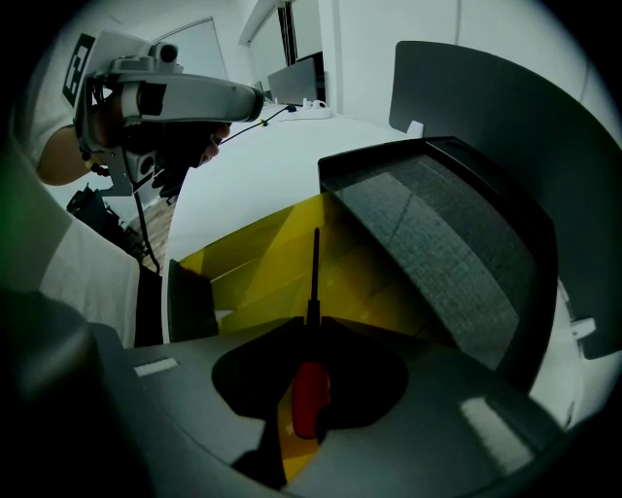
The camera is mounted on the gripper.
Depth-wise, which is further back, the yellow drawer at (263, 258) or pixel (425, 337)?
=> the yellow drawer at (263, 258)
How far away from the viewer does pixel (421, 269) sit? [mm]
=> 71 mm
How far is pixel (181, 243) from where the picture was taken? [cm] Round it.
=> 18 cm
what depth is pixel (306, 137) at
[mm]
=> 334 mm
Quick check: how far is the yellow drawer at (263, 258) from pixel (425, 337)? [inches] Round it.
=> 7 in
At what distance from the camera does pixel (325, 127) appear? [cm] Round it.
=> 37 cm
